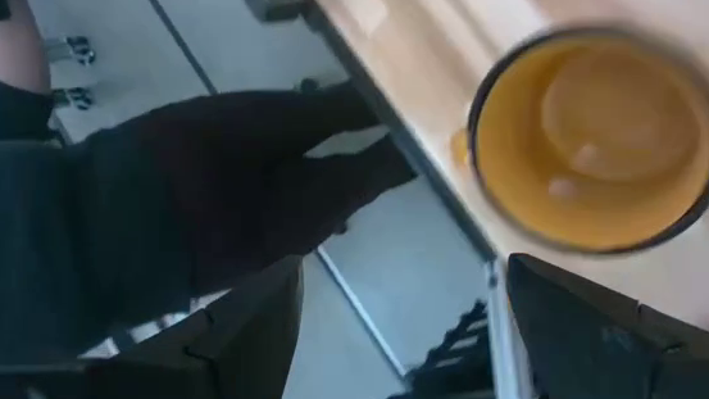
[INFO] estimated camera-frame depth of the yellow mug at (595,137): 26.7 centimeters
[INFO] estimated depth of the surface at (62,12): 316.4 centimeters
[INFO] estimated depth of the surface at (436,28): 32.1 centimeters
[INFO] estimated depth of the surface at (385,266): 176.9 centimeters
